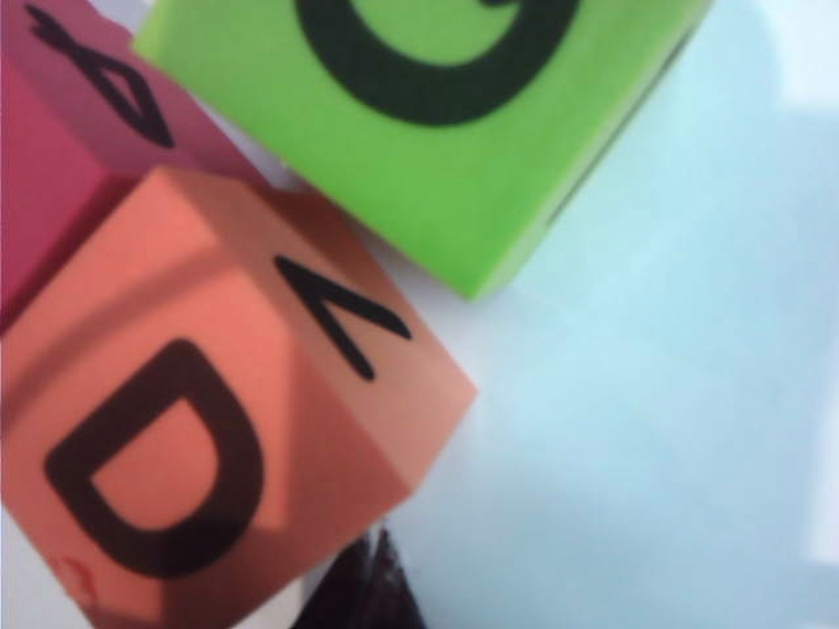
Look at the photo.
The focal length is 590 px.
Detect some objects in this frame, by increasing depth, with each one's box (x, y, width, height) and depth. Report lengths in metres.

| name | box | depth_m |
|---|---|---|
| green letter cube | [135, 0, 574, 297] | 0.064 |
| orange letter cube | [3, 168, 472, 461] | 0.073 |

